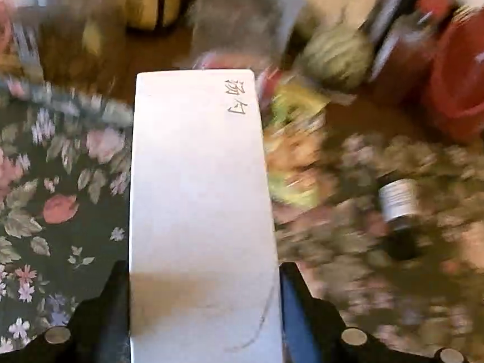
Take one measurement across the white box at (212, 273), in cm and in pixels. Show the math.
Physical span ≈ 4.7 cm
Edges: (130, 277), (277, 270)
Span in the image = √((277 - 130)² + (277 - 270)²) = 147 px
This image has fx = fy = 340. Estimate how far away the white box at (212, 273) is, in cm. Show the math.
Depth = focal length · physical span / span in the image = 340 · 4.7 / 147 = 10.9 cm
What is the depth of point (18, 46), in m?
0.231
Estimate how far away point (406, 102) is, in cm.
33.9
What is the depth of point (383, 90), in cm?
33.5
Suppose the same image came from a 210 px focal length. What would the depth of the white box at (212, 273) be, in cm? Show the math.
Depth = focal length · physical span / span in the image = 210 · 4.7 / 147 = 6.7 cm
